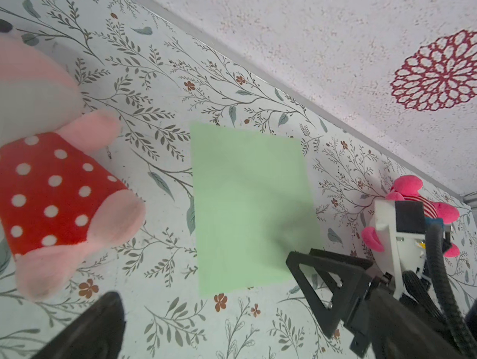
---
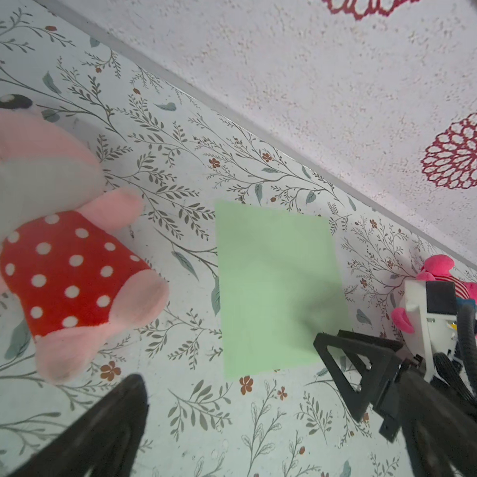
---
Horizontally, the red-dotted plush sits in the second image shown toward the left.
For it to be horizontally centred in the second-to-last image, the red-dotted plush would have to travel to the right.
